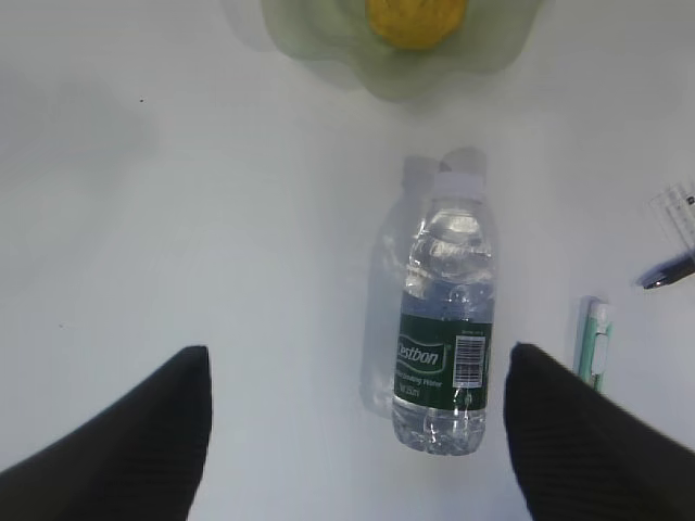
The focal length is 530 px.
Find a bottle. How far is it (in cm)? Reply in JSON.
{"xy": [447, 304], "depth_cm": 32.6}
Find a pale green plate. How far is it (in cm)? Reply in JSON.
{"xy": [310, 29], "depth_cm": 37.6}
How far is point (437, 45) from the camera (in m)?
0.381
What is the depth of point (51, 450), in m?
0.079
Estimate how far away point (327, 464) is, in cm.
37.3
